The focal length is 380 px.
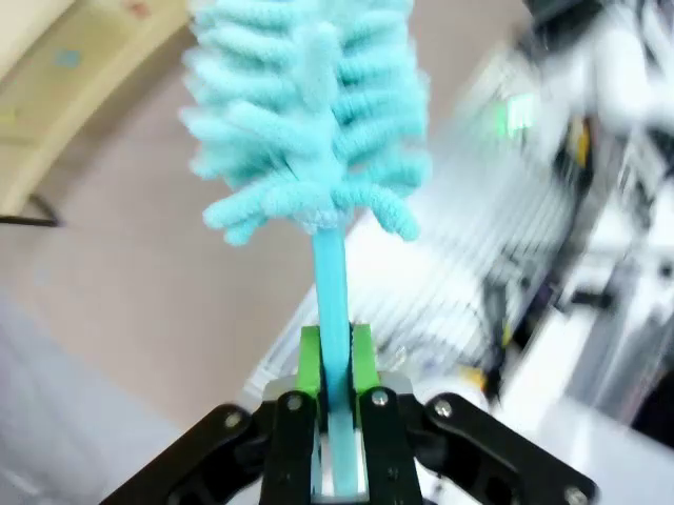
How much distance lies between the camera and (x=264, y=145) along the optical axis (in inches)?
3.76

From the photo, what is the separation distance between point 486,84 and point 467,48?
8.9 cm

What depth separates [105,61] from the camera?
475 millimetres

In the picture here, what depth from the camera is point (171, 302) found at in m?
0.528

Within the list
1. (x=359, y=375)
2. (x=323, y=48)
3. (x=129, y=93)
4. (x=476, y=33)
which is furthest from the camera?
(x=476, y=33)

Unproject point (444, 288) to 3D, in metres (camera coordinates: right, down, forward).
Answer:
(0.173, 0.049, 0.621)

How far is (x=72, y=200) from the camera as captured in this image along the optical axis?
0.489 meters

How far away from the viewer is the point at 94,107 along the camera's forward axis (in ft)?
1.585

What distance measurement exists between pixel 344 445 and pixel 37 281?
1.989ft

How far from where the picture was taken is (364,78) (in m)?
0.096

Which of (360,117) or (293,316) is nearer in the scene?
(360,117)

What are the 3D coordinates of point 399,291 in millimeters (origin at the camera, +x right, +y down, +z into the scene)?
(94, 52, 605)

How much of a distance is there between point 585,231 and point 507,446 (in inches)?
29.90

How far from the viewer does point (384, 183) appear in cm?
10.9

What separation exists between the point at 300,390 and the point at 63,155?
600 mm

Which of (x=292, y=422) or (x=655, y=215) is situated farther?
(x=655, y=215)

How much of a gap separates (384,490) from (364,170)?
83 millimetres

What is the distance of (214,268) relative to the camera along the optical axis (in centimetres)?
53.7

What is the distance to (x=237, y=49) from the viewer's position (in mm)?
91

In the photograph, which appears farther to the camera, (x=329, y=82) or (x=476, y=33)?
(x=476, y=33)

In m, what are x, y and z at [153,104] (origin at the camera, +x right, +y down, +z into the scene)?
(-0.285, -0.235, 0.502)

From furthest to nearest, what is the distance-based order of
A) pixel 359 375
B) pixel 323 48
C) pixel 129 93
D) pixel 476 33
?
pixel 476 33 > pixel 129 93 > pixel 359 375 > pixel 323 48

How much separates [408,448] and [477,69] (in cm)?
78.6
